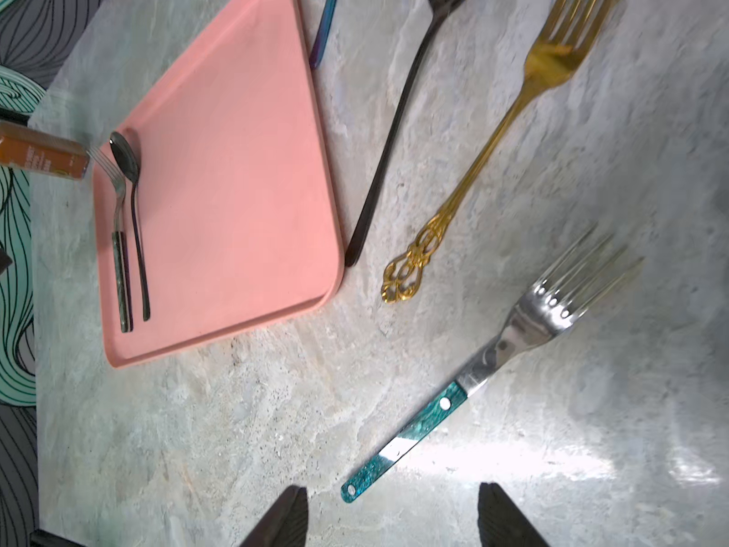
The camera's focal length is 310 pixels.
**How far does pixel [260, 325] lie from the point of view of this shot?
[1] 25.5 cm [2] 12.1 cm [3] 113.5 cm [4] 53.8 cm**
1

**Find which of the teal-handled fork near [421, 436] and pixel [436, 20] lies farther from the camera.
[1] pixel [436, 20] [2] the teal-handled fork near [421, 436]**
2

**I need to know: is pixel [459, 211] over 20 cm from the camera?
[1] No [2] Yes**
1

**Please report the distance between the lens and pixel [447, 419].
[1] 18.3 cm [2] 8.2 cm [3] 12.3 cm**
1

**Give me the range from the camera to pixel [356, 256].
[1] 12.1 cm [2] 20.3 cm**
2

